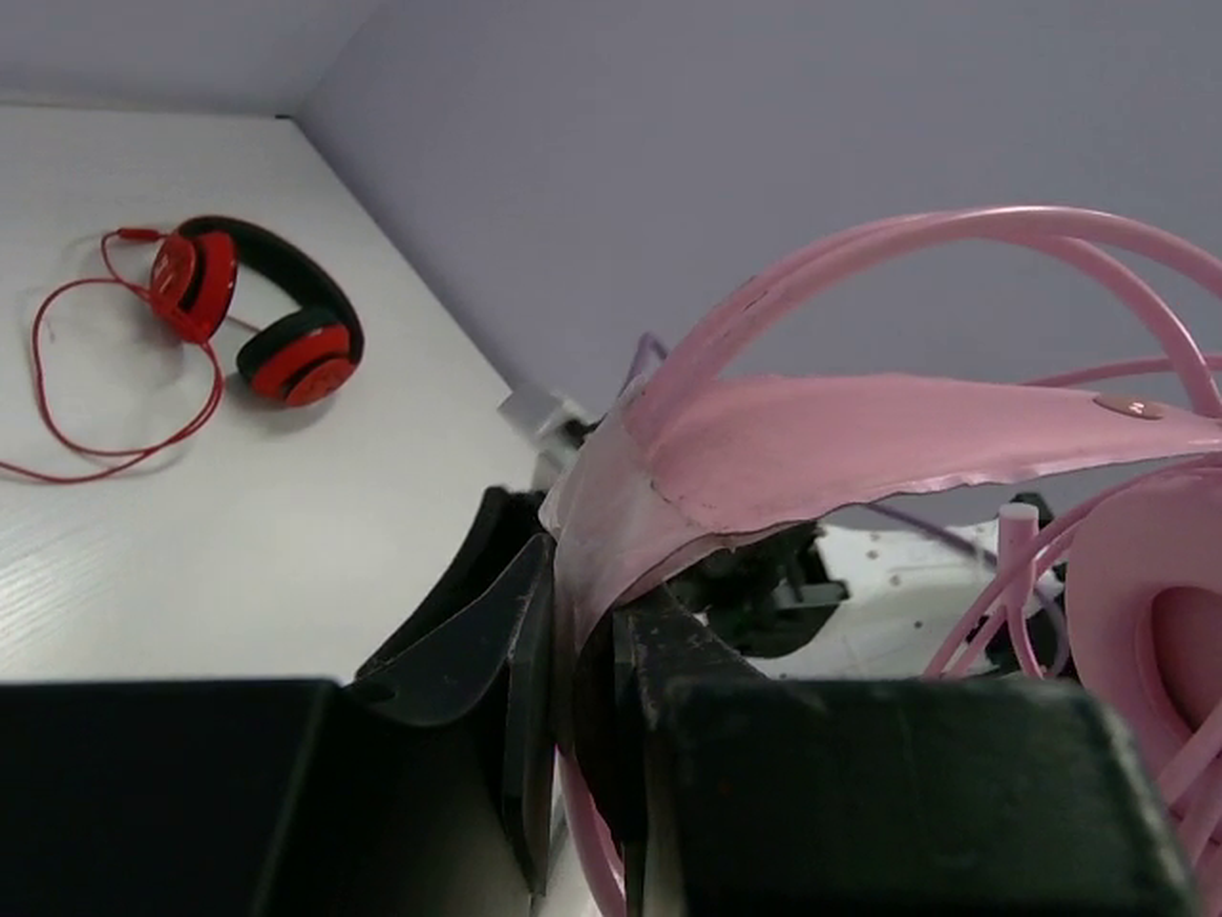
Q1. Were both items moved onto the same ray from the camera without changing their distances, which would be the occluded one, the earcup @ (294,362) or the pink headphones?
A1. The earcup

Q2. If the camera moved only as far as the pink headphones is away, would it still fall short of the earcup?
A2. Yes

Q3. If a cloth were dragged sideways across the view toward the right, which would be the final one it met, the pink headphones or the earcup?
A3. The pink headphones

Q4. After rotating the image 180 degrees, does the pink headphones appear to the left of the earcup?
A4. Yes

